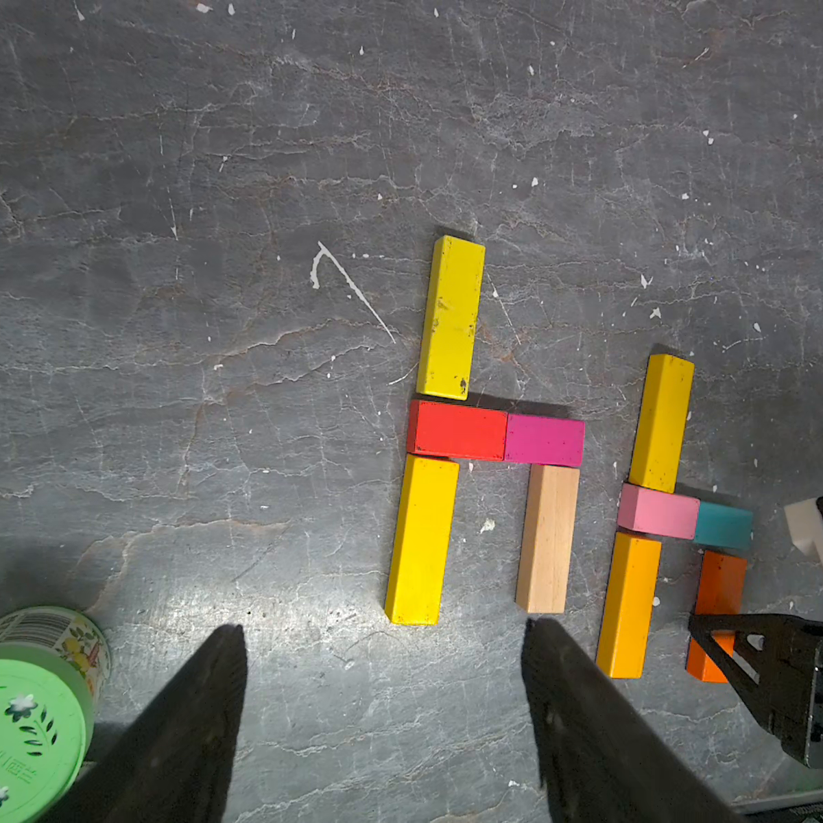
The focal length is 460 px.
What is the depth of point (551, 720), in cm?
8.4
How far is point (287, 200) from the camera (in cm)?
25.6
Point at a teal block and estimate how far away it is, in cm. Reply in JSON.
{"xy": [723, 529], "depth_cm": 34.7}
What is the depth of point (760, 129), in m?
0.38
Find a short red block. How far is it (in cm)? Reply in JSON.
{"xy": [449, 430], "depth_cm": 27.1}
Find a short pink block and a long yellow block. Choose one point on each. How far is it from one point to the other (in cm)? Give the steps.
Short pink block: at (655, 512), depth ~ 32.5 cm
Long yellow block: at (412, 607), depth ~ 26.6 cm
Difference across the image ~ 17.9 cm
Depth difference = 32.5 - 26.6 = 5.9 cm
Total distance = sqrt(difference across the image**2 + depth difference**2) = sqrt(17.9**2 + 5.9**2) = 18.8 cm
